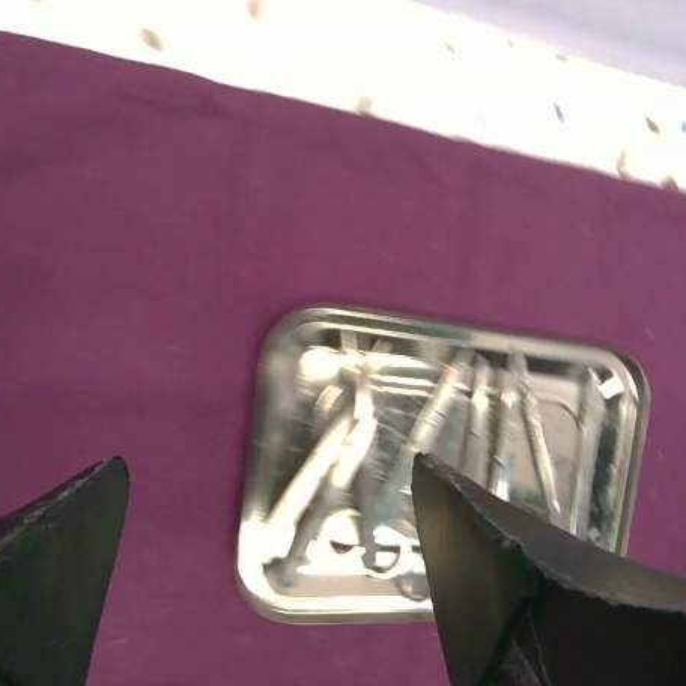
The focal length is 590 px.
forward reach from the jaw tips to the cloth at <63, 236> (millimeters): 142
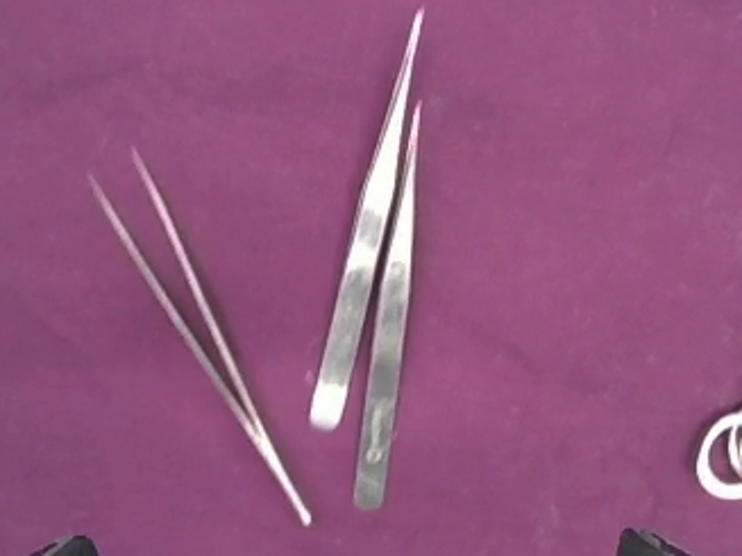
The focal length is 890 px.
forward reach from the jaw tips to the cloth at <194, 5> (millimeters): 184
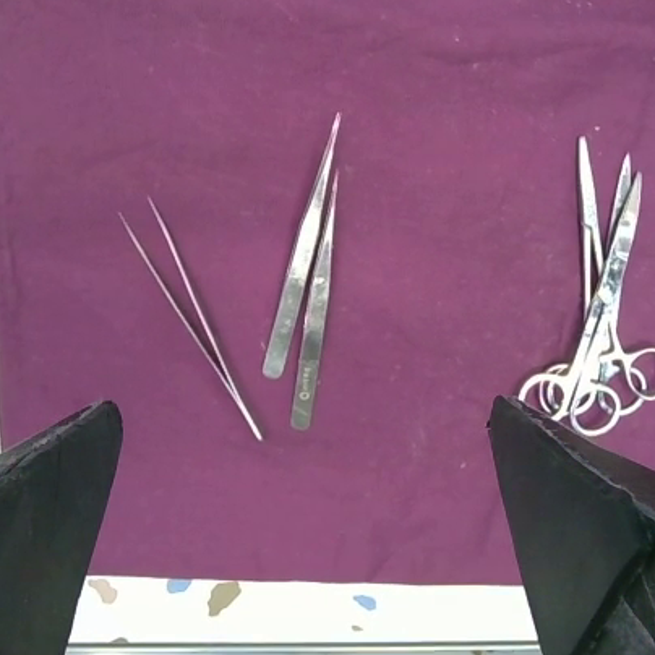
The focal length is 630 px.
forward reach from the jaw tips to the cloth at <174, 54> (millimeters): 191
